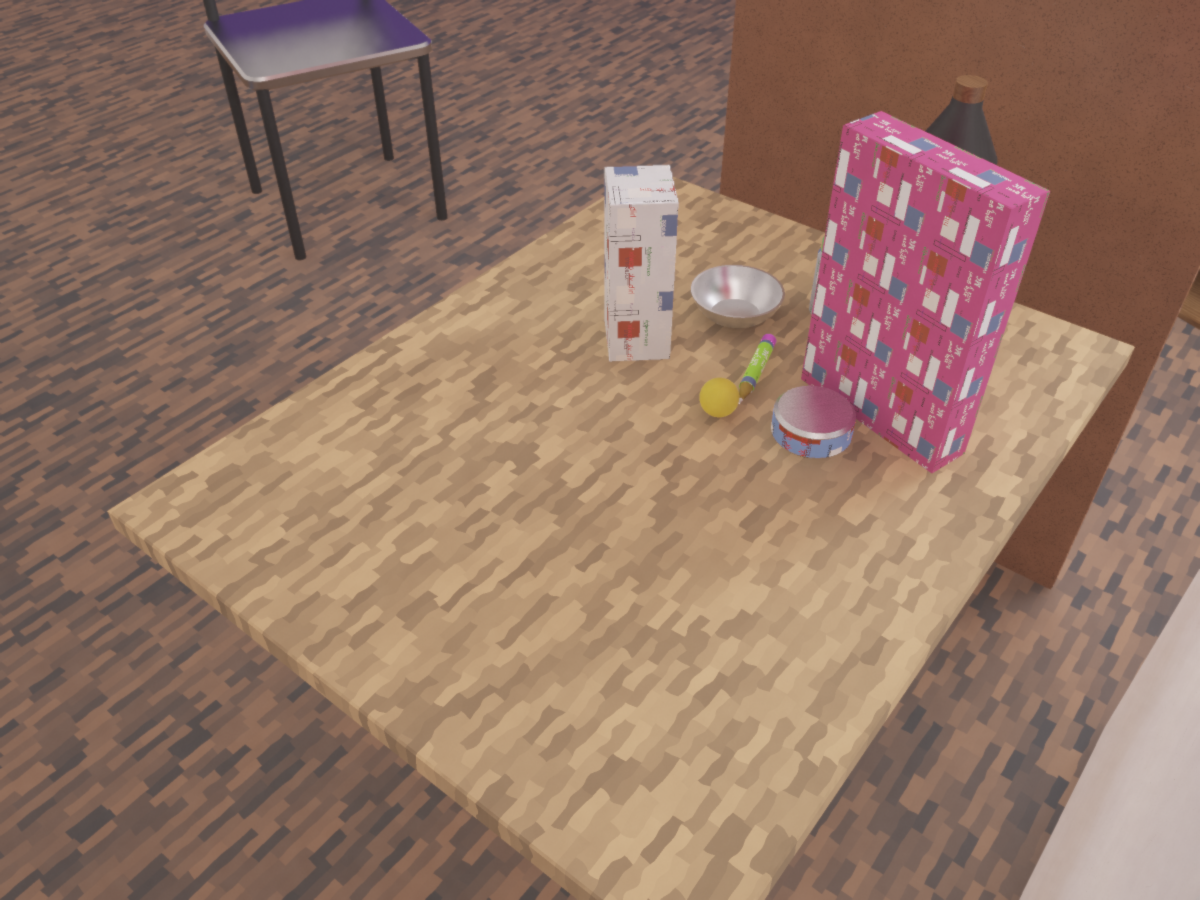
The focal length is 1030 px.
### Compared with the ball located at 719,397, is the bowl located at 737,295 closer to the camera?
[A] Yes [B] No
B

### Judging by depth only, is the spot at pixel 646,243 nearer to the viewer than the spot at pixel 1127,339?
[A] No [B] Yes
B

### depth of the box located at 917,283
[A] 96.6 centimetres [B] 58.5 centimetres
A

